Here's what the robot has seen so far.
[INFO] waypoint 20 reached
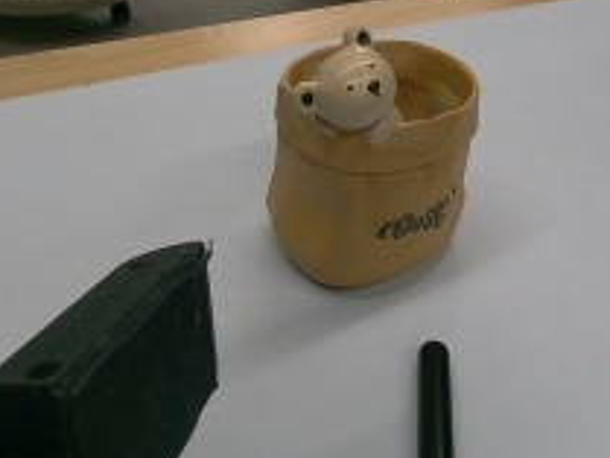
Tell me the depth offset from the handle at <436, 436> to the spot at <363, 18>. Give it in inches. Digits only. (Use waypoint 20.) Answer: 12.5
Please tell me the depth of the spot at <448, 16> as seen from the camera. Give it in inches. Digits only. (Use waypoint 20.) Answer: 20.8
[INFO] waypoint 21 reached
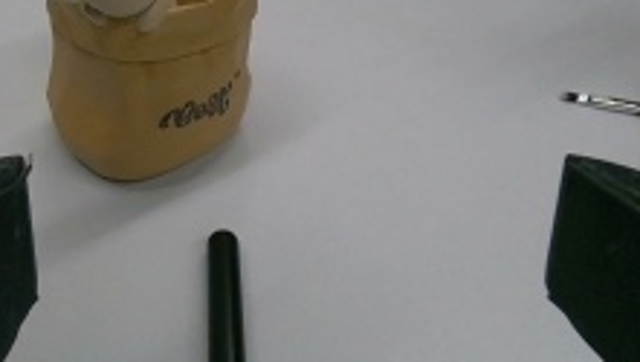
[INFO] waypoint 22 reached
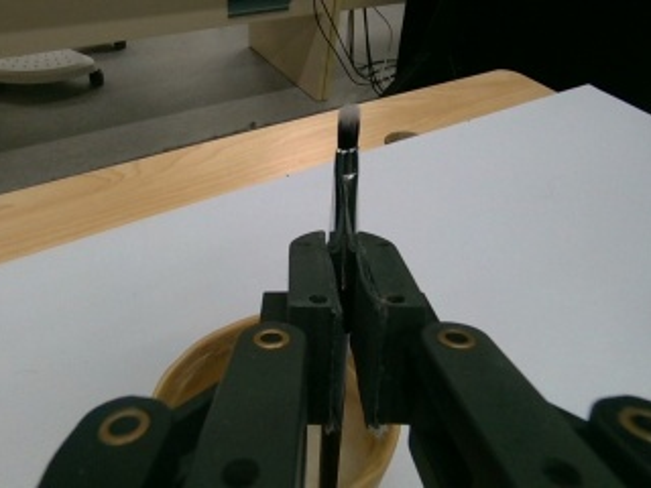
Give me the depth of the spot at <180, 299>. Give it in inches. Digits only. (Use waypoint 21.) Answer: 8.6
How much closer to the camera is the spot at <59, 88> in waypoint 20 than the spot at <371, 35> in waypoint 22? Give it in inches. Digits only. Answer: 52.8
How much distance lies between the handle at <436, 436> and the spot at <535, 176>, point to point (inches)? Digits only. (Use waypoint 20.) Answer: 6.9
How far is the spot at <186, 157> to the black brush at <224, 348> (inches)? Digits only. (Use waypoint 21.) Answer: 3.3
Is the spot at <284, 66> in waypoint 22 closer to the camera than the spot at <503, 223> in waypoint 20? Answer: no
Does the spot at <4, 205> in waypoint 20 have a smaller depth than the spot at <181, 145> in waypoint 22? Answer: yes
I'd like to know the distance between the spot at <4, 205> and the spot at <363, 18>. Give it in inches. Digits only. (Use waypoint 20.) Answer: 12.6
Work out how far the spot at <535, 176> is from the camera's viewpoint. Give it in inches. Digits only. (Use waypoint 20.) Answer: 12.8
